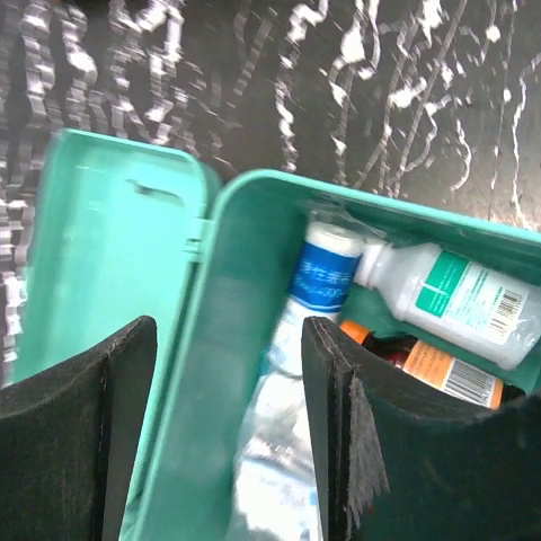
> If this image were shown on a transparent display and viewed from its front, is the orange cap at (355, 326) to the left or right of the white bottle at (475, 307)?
left
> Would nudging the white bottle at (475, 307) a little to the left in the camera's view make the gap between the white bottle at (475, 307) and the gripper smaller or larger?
smaller
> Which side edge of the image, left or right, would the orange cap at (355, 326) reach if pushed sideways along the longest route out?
left
